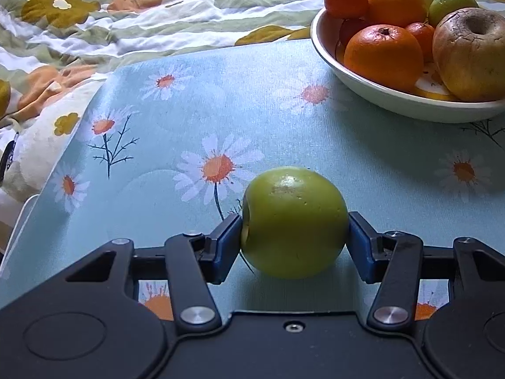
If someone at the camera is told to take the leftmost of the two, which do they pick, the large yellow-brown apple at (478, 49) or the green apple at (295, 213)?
the green apple
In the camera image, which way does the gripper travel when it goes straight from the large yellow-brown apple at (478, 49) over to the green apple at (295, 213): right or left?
left
